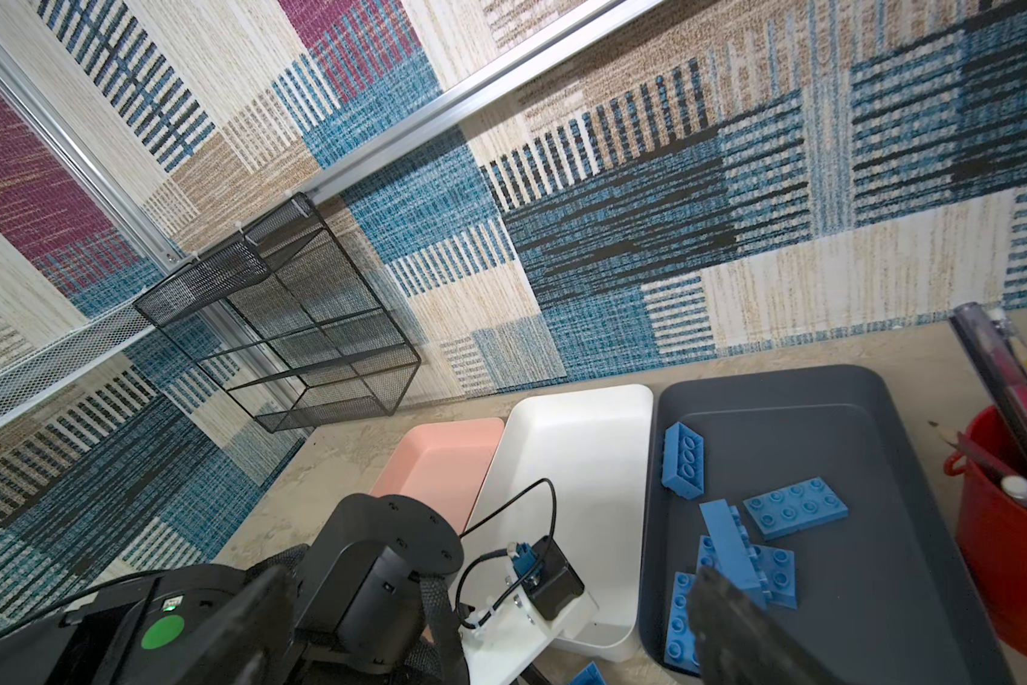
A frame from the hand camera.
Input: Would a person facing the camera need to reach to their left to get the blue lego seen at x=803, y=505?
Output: yes
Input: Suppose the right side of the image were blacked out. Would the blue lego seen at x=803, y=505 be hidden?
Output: yes
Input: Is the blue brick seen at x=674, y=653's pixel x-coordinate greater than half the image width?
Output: yes
